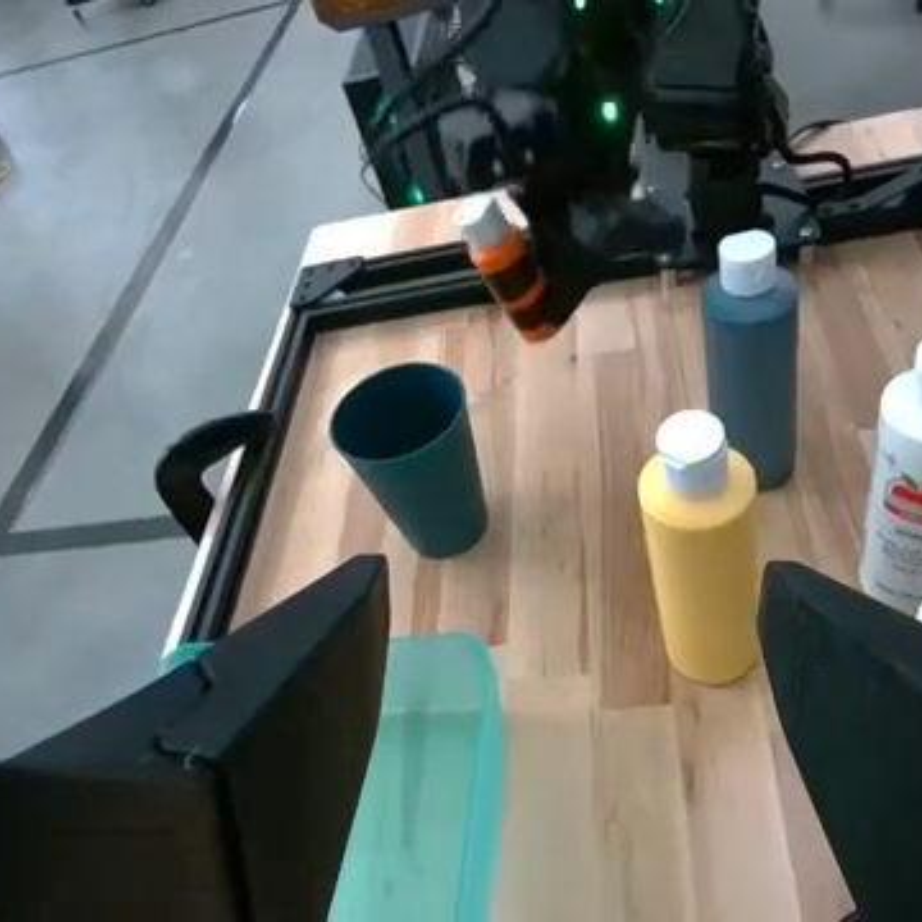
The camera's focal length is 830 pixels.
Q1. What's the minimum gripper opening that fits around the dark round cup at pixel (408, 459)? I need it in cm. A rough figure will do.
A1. It measures about 7 cm.

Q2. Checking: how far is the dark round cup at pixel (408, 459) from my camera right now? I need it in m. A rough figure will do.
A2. Looks like 0.45 m.

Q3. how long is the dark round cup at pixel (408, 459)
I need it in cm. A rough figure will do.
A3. close to 12 cm

